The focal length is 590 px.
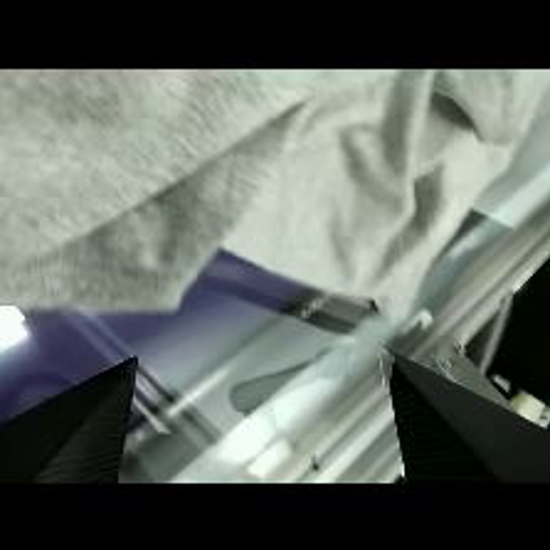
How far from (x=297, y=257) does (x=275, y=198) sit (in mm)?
48

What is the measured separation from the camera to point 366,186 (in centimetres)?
30.1

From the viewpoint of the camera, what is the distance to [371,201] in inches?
12.31

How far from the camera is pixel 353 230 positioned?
0.32 m

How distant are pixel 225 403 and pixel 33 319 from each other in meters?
0.13

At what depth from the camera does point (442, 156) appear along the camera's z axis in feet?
1.18

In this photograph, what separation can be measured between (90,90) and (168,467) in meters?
0.19

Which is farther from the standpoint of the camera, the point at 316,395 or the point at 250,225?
the point at 316,395

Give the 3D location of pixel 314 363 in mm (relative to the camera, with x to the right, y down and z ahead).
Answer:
(23, 52, 343)

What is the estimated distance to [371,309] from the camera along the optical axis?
36.9cm

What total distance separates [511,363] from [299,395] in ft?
1.09

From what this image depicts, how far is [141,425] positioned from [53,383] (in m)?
0.06

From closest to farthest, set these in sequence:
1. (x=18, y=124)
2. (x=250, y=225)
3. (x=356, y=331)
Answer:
(x=18, y=124) < (x=250, y=225) < (x=356, y=331)

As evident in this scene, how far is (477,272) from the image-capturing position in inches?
19.61

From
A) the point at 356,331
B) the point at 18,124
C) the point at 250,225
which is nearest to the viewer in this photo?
the point at 18,124

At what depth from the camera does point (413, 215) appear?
373 millimetres

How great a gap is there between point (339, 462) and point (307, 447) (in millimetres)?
38

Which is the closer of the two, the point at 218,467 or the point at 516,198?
the point at 218,467

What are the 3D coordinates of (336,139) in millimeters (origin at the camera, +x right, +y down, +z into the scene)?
(27, -59, 259)

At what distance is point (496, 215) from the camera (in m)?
0.47

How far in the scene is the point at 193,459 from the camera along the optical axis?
291 millimetres

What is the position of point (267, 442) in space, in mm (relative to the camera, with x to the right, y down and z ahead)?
(-4, 98, 344)
